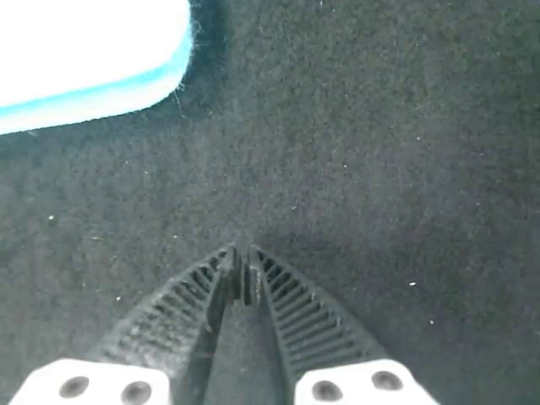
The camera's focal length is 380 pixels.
Work out how far the point at (87, 229) is from the camera's viewpoint. (Unit: inches) Digits only.
5.8

How far is the point at (301, 94) from where the picture was taken? (Unit: inches) Digits only.
6.0

Estimate how far from the lens the point at (404, 277) is. (Unit: inches) Digits only.
5.7

From this vantage point, how far off is the point at (132, 233)? (Unit: inches) Digits only.
5.8

Can you estimate how far the point at (404, 277) is from the point at (132, 233)? (Unit: inches) Digits only.
4.1

What's the distance between the point at (422, 223) and the point at (87, 229)? (Unit: inches) Digits only.
5.1

